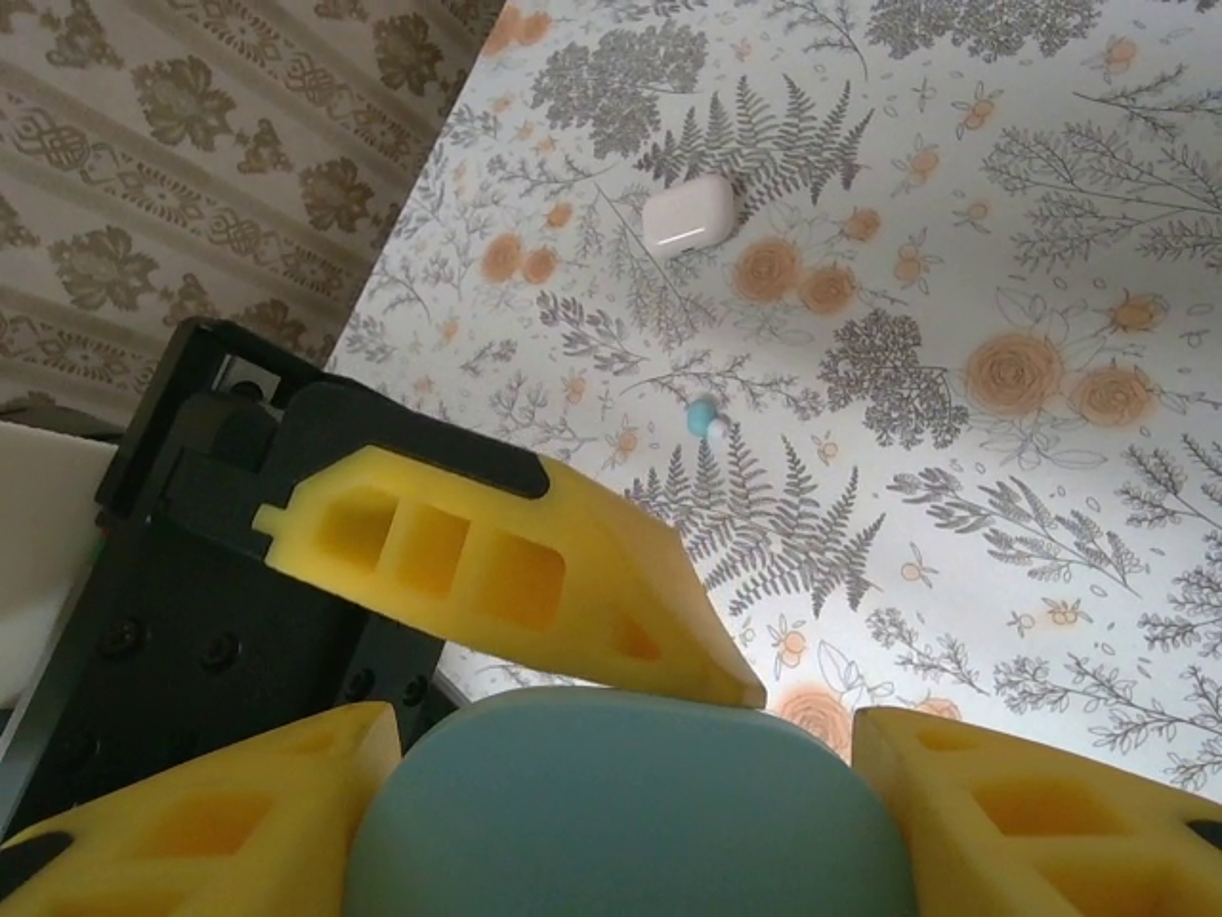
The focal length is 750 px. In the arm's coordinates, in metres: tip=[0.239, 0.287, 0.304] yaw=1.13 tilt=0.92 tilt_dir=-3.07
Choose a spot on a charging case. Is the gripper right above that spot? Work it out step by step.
Charging case: at (623, 812)
Going straight down, the gripper lands at: (626, 742)
Error right in the picture ≈ 0.011 m
Error up in the picture ≈ -0.006 m
Picture right, in the arm's axes = (cos(yaw), sin(yaw)) = (cos(1.13), sin(1.13)) = (0.427, 0.904)
Picture up, in the arm's axes = (-sin(yaw), cos(yaw)) = (-0.904, 0.427)
Move = error right × picture right + error up × picture up = 0.011 × (0.427, 0.904) + (-0.006) × (-0.904, 0.427) = (0.010, 0.007) m
Target = tip + move = (0.239, 0.287) + (0.010, 0.007) = (0.249, 0.294) m
Distance to move = √(0.010² + 0.007²) = 0.012 m
Lined up (within 0.02 m)? 0.012 < 0.02, so yes
